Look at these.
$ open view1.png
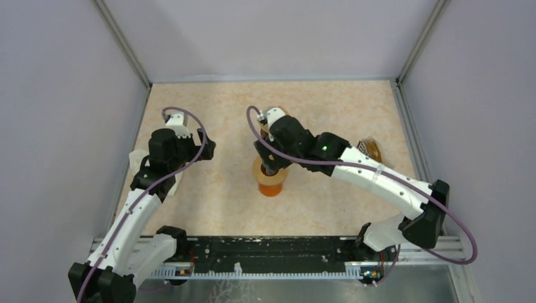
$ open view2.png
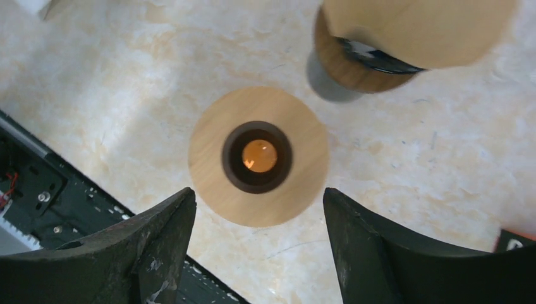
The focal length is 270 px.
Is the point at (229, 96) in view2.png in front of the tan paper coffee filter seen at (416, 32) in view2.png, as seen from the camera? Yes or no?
No

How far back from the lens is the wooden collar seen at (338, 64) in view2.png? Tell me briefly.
Close to 22.3 cm.

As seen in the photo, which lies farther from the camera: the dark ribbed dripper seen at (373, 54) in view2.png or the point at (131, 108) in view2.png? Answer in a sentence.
That's the point at (131, 108) in view2.png.

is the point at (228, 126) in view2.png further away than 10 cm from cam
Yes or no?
Yes

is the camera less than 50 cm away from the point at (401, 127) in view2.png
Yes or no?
Yes

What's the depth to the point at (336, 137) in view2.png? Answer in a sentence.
The depth is 36.7 cm.

